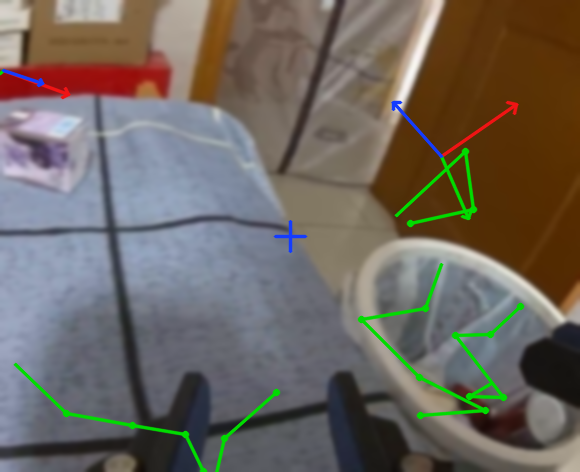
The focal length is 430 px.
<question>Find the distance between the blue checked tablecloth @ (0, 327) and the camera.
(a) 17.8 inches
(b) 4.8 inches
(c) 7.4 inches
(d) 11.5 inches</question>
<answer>c</answer>
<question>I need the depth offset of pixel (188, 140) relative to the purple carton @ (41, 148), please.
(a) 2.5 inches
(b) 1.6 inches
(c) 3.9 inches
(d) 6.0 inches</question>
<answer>d</answer>
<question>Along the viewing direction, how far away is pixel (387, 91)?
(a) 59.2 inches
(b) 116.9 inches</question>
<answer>a</answer>
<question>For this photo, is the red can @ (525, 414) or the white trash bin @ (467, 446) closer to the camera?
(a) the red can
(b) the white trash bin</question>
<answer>b</answer>
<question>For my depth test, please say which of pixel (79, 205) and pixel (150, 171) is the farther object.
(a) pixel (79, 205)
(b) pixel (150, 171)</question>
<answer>b</answer>
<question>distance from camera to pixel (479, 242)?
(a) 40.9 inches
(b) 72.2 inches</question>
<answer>a</answer>
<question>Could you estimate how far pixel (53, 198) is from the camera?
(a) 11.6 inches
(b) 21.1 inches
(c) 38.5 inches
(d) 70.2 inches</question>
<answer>a</answer>
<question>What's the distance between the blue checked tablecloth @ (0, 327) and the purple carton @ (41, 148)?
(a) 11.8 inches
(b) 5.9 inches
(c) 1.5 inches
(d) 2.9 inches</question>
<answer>b</answer>
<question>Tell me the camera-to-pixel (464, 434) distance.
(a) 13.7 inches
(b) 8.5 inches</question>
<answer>b</answer>
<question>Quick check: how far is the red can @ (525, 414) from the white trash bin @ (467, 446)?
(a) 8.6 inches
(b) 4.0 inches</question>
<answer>b</answer>
